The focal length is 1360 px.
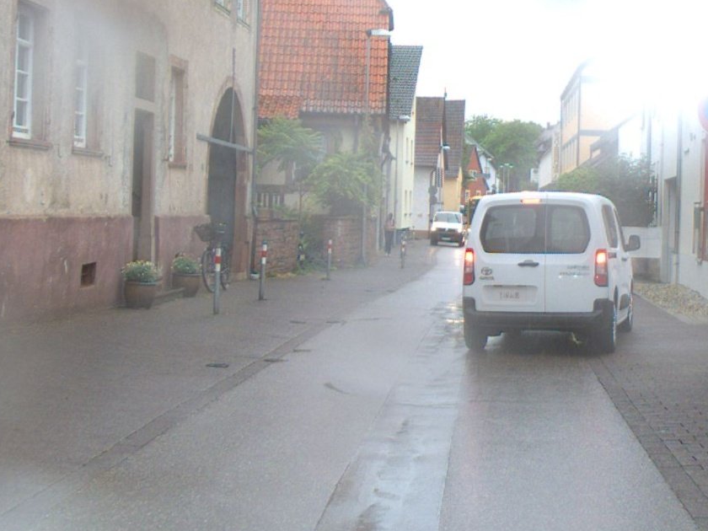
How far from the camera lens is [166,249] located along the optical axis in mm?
21957

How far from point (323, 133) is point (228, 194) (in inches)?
432

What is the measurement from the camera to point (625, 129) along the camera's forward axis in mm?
58213

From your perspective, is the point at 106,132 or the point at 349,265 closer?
the point at 106,132

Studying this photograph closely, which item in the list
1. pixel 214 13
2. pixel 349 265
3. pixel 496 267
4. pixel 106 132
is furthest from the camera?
pixel 349 265

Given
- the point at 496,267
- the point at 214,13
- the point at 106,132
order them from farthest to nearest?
the point at 214,13 > the point at 106,132 > the point at 496,267

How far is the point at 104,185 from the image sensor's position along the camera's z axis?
18657mm

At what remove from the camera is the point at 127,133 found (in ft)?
64.6

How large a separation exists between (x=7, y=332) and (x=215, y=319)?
3.81 m

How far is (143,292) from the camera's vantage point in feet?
63.3

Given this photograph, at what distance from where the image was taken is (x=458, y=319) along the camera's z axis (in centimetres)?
1548

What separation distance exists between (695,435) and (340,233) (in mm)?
27086

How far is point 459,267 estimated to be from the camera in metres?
15.5

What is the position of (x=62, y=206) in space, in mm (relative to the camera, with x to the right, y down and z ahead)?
(-3528, -692, 16963)

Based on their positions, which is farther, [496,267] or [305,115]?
[305,115]

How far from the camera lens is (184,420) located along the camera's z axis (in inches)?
390

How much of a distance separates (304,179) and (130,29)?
66.6 ft

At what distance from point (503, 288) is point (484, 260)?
42cm

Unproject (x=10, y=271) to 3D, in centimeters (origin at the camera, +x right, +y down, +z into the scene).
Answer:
(-368, 6, 1506)

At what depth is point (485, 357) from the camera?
1525 cm

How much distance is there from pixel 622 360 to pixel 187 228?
10.1 metres

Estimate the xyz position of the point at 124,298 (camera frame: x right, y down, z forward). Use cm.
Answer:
(-321, 43, 1950)

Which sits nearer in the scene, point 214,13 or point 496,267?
point 496,267
